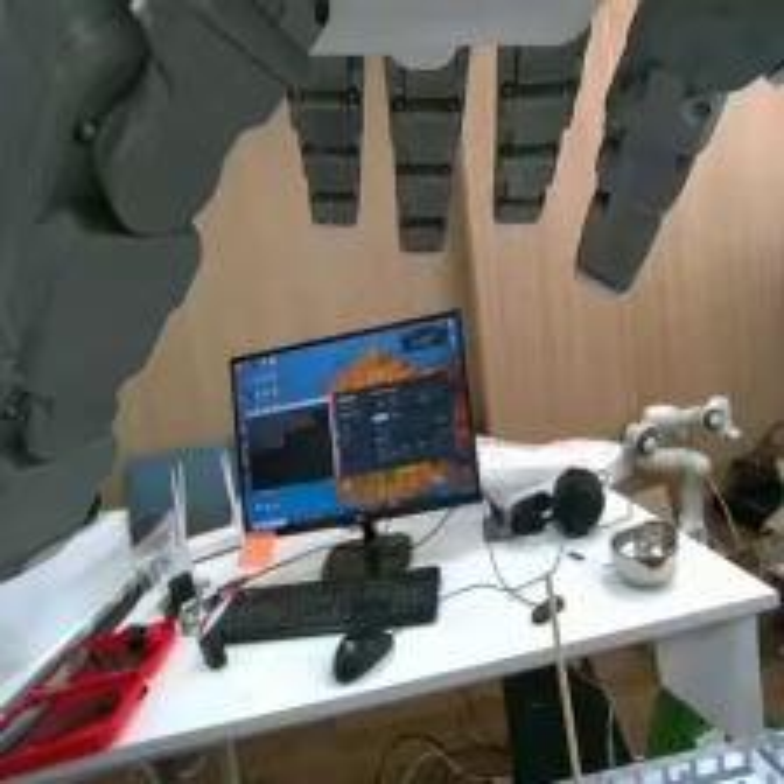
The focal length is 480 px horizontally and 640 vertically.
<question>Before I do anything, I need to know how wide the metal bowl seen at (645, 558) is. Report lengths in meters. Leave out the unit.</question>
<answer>0.104</answer>
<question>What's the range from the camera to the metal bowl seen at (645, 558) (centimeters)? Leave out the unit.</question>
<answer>80.8</answer>
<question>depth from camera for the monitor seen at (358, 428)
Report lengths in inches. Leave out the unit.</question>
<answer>42.9</answer>
